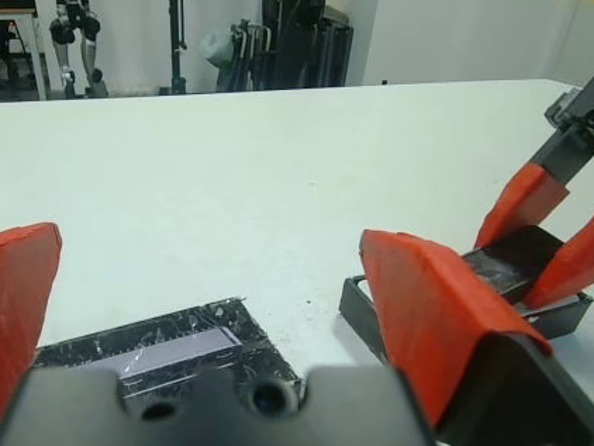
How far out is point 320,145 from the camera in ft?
1.58

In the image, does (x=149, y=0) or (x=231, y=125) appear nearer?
(x=231, y=125)

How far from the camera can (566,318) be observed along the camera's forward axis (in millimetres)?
238

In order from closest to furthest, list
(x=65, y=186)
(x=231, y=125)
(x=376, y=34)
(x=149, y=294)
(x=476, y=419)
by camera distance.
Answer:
(x=476, y=419)
(x=149, y=294)
(x=65, y=186)
(x=231, y=125)
(x=376, y=34)

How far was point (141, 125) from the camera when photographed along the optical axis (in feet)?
1.62

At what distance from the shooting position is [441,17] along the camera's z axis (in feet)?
7.53

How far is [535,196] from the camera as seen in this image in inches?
10.07

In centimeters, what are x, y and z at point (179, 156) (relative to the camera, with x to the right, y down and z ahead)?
(-11.5, -6.6, 41.3)

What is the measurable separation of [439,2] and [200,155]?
219.8 cm

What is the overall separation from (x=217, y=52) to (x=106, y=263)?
8.116ft

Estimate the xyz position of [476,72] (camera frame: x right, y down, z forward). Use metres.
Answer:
(0.868, -0.735, 2.424)

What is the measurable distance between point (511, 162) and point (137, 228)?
0.40 metres

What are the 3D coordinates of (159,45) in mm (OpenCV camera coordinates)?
(-907, -1173, 2839)

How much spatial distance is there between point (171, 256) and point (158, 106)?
38.0 centimetres

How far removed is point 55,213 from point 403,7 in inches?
90.69

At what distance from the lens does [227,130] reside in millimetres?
501

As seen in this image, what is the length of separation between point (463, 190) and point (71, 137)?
1.287 feet

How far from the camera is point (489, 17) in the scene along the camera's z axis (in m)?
2.32

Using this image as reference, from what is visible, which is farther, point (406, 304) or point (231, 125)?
point (231, 125)

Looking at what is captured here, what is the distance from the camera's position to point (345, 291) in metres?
0.23

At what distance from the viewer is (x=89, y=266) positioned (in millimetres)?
238

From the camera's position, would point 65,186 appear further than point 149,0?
No

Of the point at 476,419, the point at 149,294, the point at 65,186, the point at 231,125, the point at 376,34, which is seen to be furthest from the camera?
the point at 376,34
